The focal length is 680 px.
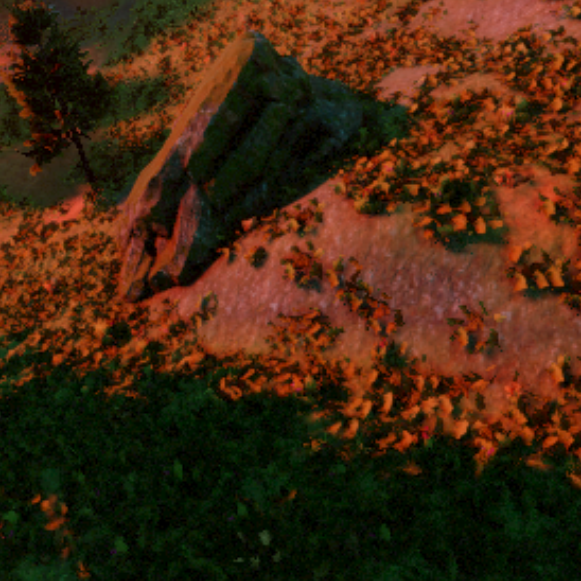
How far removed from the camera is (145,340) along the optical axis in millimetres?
13299

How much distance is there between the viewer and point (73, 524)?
35.0 ft

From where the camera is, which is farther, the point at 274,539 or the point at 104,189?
the point at 104,189

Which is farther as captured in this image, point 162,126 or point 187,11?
point 187,11

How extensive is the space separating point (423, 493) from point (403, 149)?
20.6ft

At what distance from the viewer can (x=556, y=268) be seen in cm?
1084

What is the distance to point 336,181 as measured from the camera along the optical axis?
12.9 meters

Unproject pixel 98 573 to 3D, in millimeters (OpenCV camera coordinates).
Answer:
(-2891, 4106, 10232)

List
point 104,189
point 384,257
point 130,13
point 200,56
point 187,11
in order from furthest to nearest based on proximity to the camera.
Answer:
point 130,13 → point 187,11 → point 200,56 → point 104,189 → point 384,257

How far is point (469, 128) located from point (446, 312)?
4107mm

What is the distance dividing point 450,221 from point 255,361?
3.98 metres

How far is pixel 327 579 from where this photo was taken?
9.26 meters

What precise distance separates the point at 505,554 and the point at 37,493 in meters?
7.00

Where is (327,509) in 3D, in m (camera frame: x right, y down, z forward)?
(0.39, 2.90, 9.93)

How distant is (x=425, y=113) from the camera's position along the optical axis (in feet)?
47.3

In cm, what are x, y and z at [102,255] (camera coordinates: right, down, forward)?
(-477, -90, 1659)

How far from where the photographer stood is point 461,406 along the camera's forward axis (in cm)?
1065

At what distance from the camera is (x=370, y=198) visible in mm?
11864

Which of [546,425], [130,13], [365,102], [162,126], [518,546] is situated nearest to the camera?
[518,546]

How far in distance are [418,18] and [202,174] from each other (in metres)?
10.2

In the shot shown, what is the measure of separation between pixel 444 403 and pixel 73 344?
24.3ft

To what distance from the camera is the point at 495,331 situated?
10900 millimetres

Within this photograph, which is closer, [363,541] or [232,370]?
[363,541]
